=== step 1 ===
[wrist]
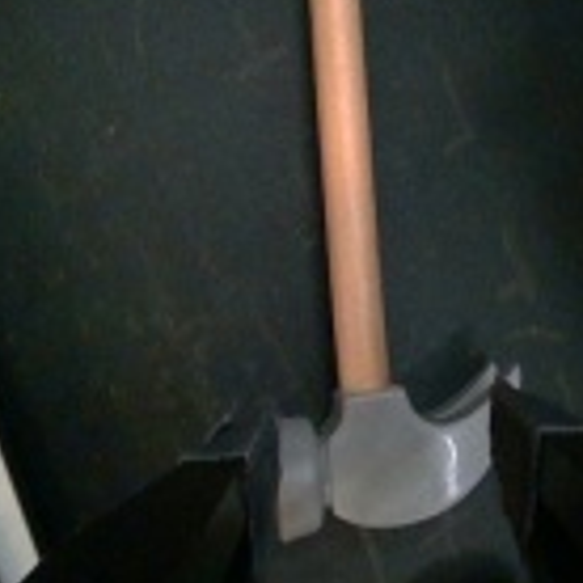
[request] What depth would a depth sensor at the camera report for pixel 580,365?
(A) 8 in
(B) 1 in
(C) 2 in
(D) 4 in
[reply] A
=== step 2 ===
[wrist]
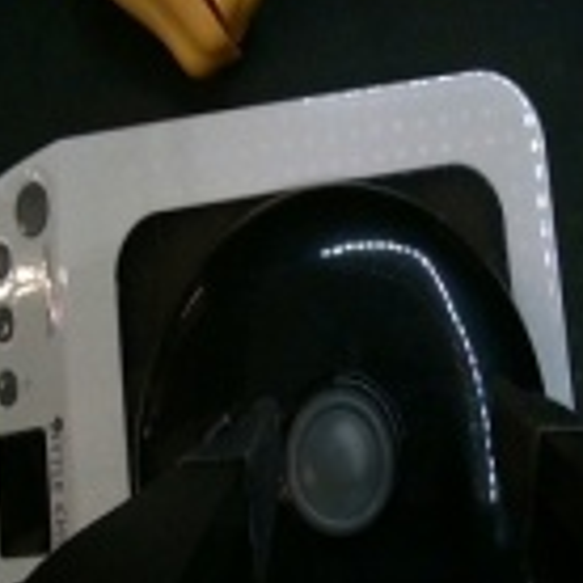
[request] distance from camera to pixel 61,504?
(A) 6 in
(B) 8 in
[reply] B
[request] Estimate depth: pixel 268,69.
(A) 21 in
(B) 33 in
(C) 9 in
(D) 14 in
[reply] C
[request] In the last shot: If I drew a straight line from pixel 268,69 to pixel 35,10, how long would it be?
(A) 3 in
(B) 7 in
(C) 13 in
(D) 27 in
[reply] A
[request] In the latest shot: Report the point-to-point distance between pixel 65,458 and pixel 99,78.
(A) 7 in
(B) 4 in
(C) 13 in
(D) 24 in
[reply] B
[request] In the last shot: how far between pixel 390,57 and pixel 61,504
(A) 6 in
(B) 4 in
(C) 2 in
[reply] A
